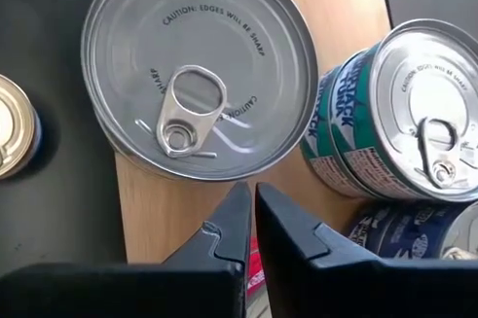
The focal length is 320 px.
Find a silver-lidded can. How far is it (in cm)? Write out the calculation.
Pixel: (201, 70)
Endpoints: (85, 76), (316, 76)
Span in the image = 316 - 85 = 231 px
True span ≈ 8.8 cm
Depth = focal length * true span / span in the image = 320 * 8.8 / 231 = 12.2 cm
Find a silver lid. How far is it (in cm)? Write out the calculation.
Pixel: (442, 108)
Endpoints: (408, 23), (477, 196)
Span in the image = sqrt((477 - 408)^2 + (196 - 23)^2) = 186 px
True span ≈ 9.3 cm
Depth = focal length * true span / span in the image = 320 * 9.3 / 186 = 16.0 cm
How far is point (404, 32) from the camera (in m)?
0.16
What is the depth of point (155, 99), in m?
0.12
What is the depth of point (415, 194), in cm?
14.8
